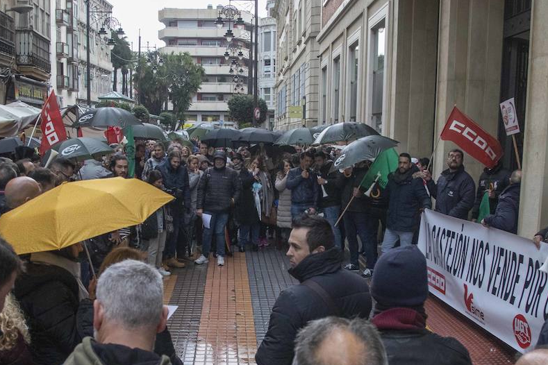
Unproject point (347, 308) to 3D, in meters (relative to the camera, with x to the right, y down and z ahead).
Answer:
(0.39, 0.66, 3.59)

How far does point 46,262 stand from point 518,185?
6266 millimetres

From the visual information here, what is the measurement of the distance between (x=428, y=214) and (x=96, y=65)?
5667cm

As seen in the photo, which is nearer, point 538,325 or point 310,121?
point 538,325

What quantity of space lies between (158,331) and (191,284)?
324 inches

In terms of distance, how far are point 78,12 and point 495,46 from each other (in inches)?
1988

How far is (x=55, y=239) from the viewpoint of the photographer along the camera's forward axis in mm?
3834

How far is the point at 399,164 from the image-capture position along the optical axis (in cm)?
998

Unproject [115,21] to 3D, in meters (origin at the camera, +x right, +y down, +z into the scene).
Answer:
(-17.04, -17.28, 75.98)

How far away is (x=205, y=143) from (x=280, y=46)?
30.1m

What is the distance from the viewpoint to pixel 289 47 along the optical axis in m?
43.6

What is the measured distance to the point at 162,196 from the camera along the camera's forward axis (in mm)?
4964

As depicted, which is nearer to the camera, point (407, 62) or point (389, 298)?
point (389, 298)

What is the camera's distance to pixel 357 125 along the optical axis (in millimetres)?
12043

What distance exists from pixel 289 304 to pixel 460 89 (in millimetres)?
9102

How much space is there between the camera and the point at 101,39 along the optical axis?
6576 centimetres

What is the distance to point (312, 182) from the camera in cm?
1209

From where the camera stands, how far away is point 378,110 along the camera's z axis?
18.7 metres

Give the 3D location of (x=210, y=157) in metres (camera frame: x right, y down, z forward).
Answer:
(-1.71, -0.65, 18.69)

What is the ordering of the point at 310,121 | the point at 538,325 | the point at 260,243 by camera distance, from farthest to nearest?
the point at 310,121 > the point at 260,243 > the point at 538,325

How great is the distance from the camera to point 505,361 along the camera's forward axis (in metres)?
6.80

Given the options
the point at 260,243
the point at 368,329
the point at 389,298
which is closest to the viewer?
the point at 368,329

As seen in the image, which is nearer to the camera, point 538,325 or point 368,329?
point 368,329
